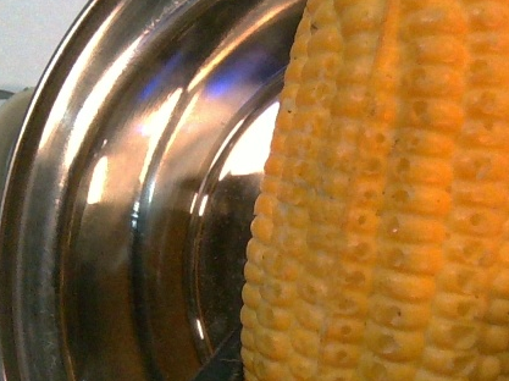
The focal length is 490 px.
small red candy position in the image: Not visible
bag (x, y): No bag in view
corn pixel: (415, 233)
